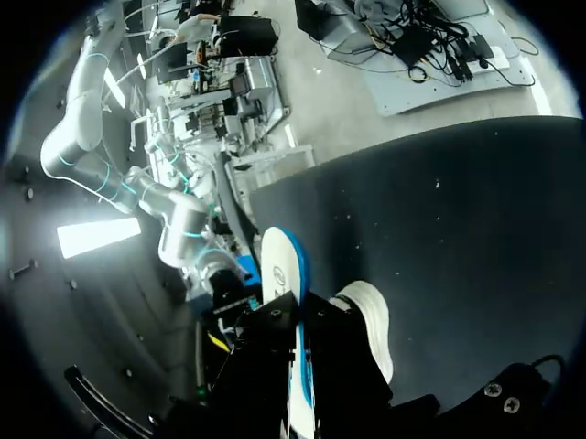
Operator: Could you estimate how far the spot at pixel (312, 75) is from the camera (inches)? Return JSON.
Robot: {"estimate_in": 43.6}
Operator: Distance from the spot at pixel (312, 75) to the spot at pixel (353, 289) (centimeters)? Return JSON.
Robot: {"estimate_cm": 147.3}
